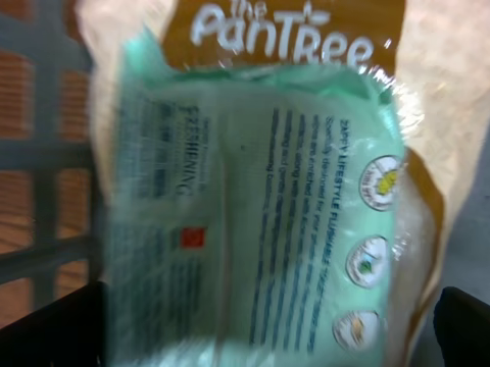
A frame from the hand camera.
Distance from the fingertips to the teal packet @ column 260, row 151: 46 mm.
